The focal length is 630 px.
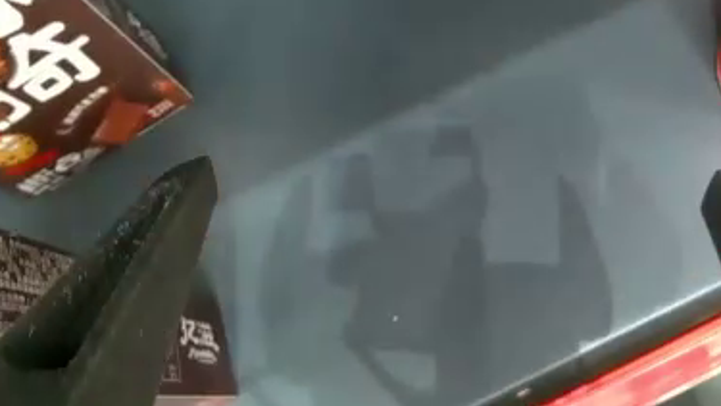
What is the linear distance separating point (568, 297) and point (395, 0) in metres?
0.157

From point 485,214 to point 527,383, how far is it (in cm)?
6.9

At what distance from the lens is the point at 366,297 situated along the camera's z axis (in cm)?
25.9

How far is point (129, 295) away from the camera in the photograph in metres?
0.091

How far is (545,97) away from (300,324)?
0.141 meters

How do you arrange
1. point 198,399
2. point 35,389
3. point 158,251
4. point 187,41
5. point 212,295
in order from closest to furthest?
point 35,389 < point 158,251 < point 198,399 < point 212,295 < point 187,41

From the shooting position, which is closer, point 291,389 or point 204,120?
point 291,389

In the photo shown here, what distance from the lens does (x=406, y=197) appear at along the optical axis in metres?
0.268

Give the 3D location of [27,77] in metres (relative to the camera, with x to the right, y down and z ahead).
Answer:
(-0.124, -0.047, 0.248)

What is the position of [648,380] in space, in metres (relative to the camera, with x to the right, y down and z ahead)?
(0.114, 0.070, 0.238)

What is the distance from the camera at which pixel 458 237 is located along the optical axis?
0.258 metres

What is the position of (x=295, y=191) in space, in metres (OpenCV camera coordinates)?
(-0.028, -0.005, 0.281)

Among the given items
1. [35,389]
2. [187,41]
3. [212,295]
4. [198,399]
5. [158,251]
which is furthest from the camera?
[187,41]

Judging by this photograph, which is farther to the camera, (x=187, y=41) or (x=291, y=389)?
(x=187, y=41)

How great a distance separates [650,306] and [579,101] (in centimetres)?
9.0

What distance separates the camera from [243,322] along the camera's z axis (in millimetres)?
268

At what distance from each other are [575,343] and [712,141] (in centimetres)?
10.0

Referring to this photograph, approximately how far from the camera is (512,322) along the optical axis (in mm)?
243

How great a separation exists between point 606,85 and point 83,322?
23.5 centimetres

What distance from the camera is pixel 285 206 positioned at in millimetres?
280

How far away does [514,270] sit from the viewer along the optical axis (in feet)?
0.816

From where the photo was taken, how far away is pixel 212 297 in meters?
0.271

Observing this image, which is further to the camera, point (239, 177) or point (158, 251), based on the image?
point (239, 177)
